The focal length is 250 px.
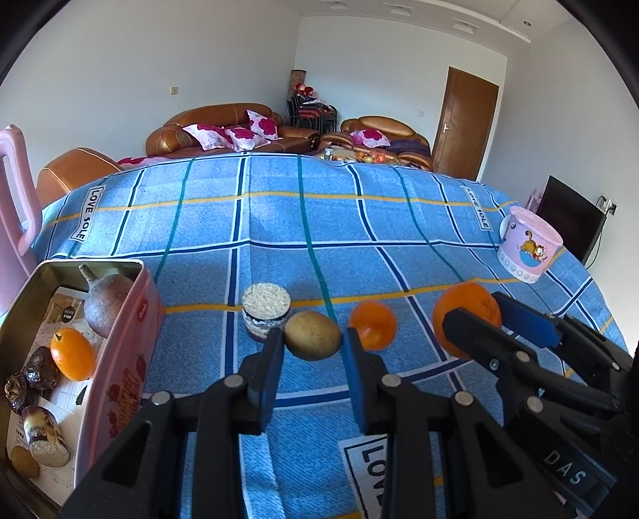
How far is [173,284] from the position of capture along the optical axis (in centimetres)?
19.5

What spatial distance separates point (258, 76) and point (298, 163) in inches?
142.39

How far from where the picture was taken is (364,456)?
108mm

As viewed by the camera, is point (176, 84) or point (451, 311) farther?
point (176, 84)

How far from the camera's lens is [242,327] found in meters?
0.173

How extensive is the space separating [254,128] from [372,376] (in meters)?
2.988

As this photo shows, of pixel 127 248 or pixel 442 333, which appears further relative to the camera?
pixel 127 248

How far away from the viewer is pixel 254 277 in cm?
21.0

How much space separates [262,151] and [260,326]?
240.9cm

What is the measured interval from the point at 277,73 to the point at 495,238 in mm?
4148

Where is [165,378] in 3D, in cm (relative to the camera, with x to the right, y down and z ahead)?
(-9.7, 7.0, 13.0)

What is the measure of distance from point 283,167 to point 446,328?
11.18 inches

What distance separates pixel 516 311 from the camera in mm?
110

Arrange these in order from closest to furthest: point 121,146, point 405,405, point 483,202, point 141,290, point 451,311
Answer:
1. point 405,405
2. point 451,311
3. point 141,290
4. point 483,202
5. point 121,146

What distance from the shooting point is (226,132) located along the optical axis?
6.540 feet

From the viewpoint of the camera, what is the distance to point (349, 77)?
3.037 metres

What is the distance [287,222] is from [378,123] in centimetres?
370.3

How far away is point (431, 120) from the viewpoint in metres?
3.026

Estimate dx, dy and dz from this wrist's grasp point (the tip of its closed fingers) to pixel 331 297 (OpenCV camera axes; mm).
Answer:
(16, -15, 74)

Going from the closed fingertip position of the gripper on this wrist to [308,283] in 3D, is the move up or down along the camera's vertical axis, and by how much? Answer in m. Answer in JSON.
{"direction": "up", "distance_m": 0.026}

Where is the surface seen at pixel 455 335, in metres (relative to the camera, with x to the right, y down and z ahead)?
(0.072, 0.031, 0.105)

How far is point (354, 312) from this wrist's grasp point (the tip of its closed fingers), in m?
0.047

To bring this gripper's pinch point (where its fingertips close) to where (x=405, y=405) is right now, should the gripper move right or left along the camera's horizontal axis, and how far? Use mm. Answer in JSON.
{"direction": "right", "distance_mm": 29}

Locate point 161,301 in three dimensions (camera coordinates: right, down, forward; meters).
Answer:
(-0.119, 0.022, 0.165)

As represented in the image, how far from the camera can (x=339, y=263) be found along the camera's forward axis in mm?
243

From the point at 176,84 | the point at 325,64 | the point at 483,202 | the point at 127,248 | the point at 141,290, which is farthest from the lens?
the point at 325,64

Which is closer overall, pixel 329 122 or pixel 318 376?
pixel 318 376
